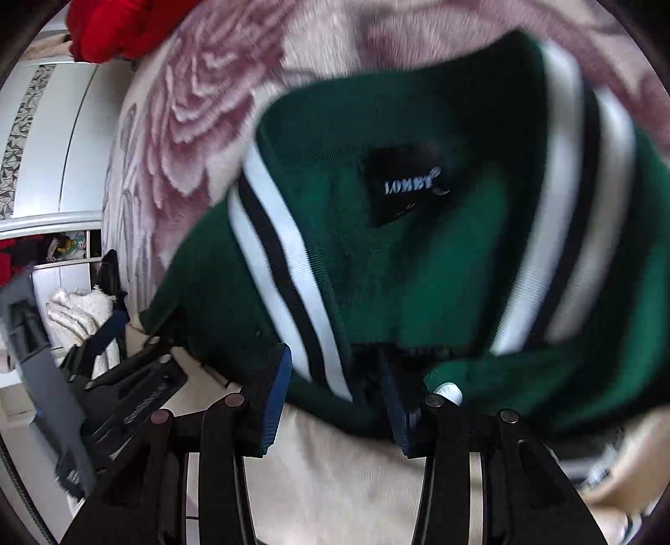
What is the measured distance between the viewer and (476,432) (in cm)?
5.9

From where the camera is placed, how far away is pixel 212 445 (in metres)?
0.054

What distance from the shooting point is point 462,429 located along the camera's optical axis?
5.7 centimetres

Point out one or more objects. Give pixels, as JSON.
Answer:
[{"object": "white snap button", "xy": [448, 392]}, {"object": "black label", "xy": [408, 185]}, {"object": "cream sleeve", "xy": [335, 482]}]

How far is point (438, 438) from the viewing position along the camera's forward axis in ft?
0.184

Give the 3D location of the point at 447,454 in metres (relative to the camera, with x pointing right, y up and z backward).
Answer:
(0.029, -0.042, -0.050)

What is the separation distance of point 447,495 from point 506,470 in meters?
0.019

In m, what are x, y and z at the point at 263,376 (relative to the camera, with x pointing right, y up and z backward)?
(-0.025, -0.034, -0.091)

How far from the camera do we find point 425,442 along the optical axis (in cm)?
6.0

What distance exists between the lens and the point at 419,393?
7.7 centimetres

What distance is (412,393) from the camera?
78mm

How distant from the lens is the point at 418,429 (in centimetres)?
6.5
